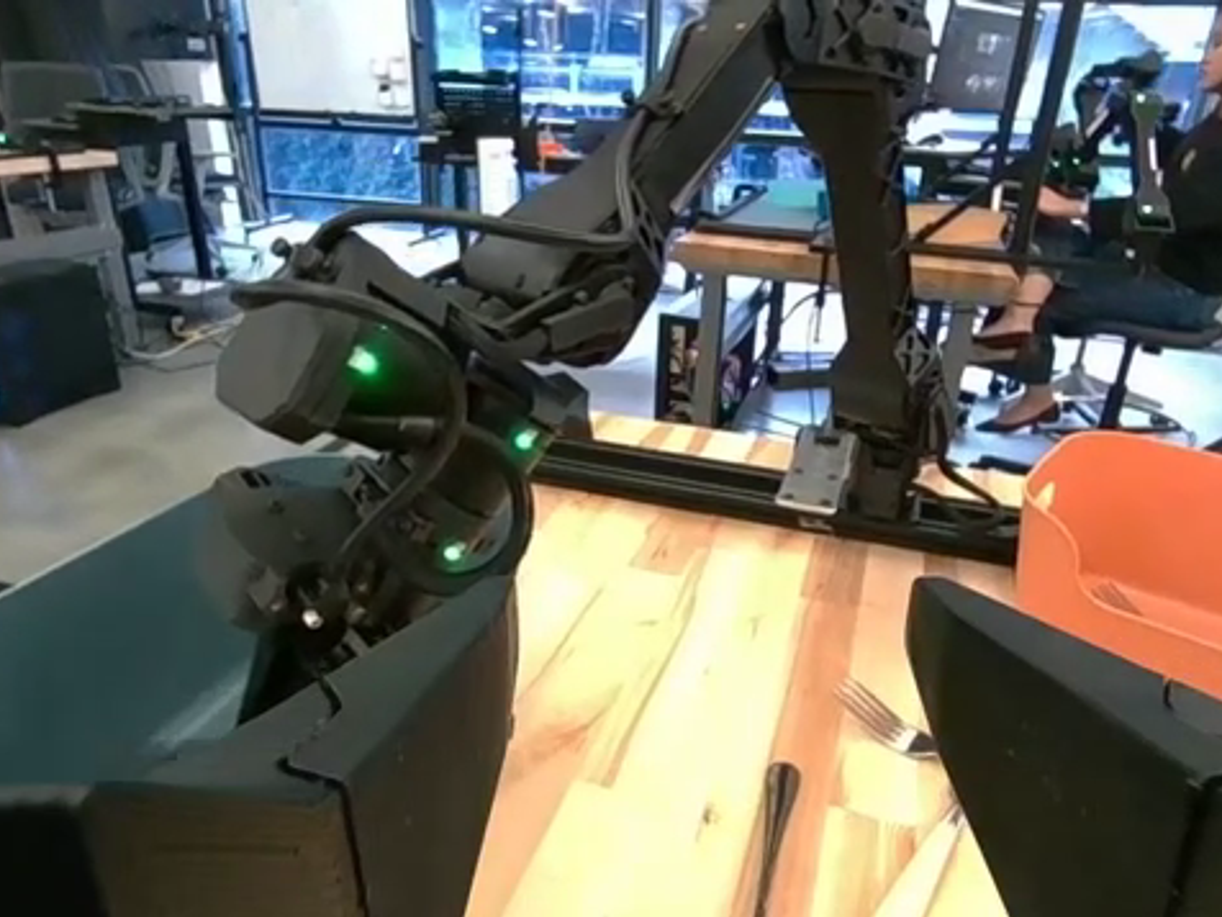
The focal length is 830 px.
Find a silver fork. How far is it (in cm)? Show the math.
Pixel: (881, 723)
Edge pixels: (837, 688), (927, 757)
Size in pixels = sqrt((927 - 837)^2 + (757 - 688)^2) = 113 px
Actual size ≈ 6.4 cm
Distance from the camera = focal length * actual size / size in pixels = 830 * 6.4 / 113 = 47.0 cm
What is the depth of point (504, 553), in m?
0.365
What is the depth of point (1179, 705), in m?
0.069
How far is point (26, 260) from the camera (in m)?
2.718
